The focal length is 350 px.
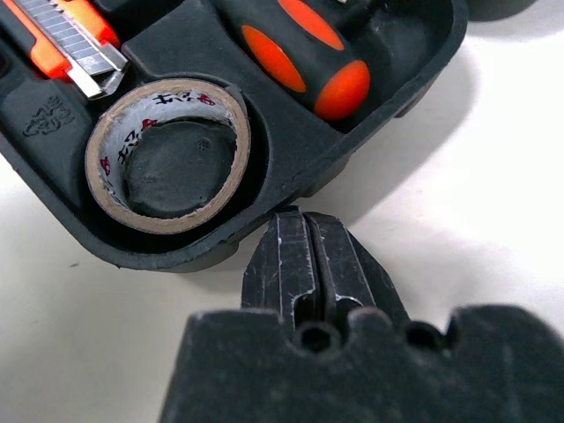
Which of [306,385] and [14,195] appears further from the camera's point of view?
[14,195]

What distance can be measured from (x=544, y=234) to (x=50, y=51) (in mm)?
173

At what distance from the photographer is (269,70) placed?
0.11 meters

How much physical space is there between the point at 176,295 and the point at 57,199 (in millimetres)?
45

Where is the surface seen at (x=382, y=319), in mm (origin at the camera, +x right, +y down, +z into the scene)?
(18, 19, 61)

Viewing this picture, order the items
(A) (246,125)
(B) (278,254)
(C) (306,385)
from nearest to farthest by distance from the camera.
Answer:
(C) (306,385) < (B) (278,254) < (A) (246,125)

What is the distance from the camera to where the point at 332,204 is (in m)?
0.12

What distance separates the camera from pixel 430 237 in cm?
11.3

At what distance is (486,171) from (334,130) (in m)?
0.06

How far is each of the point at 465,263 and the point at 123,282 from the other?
0.11m

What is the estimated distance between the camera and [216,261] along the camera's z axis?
0.11m

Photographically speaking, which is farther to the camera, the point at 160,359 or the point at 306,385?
the point at 160,359

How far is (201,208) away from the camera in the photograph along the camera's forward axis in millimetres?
102

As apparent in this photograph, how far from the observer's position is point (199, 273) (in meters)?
0.11

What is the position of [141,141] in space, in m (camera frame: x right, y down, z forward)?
(-0.045, -0.023, 0.115)

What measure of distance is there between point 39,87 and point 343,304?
0.12m

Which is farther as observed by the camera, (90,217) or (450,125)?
(450,125)

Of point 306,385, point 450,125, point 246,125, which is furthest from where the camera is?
point 450,125

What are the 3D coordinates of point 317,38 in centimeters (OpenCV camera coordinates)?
(1.2, -5.3, 10.7)

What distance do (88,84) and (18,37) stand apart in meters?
0.03

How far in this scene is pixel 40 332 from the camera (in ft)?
0.37

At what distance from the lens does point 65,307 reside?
0.378 ft

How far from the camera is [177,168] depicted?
0.11 meters
